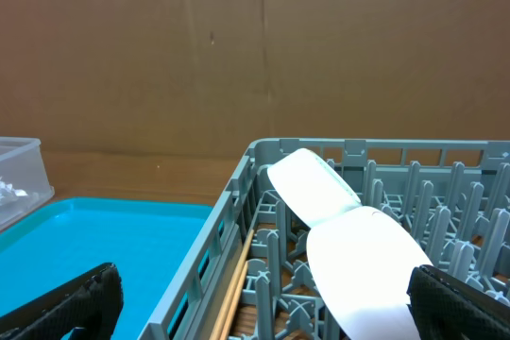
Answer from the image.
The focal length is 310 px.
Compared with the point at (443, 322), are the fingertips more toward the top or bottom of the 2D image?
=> Top.
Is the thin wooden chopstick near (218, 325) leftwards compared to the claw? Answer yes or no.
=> Yes.
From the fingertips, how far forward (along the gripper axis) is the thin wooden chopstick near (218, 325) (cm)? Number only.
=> 11.3
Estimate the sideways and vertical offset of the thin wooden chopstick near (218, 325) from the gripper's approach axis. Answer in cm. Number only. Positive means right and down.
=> (-4.1, 16.3)
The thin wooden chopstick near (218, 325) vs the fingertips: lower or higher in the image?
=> Lower.
